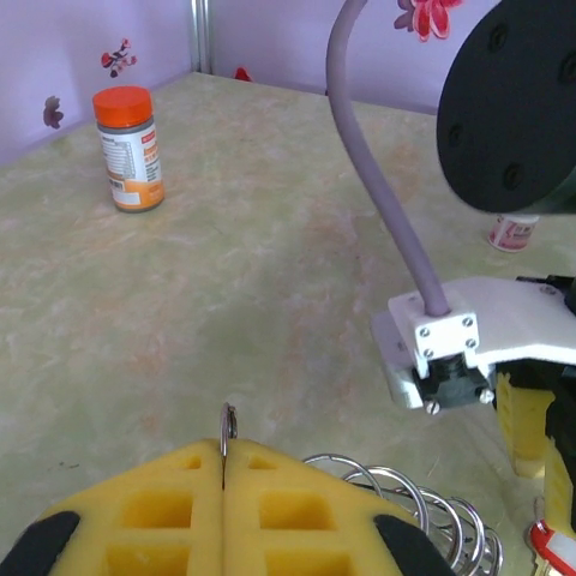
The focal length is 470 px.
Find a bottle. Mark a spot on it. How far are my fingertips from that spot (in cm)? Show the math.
Where the fingertips would meet: at (223, 435), depth ≈ 9.5 cm
Bottle: at (130, 148), depth ≈ 42.7 cm
Forward = object depth − fingertip depth = 42.7 − 9.5 = 33.2 cm
Right of the fingertips ≈ -8.1 cm
Down from the fingertips ≈ -15.6 cm
Distance = √(forward² + right² + down²) = √(33.2² + (-8.1)² + (-15.6)²) = 37.6 cm
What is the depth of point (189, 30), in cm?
78.9
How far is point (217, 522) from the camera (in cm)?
6.2
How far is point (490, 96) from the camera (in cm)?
13.1
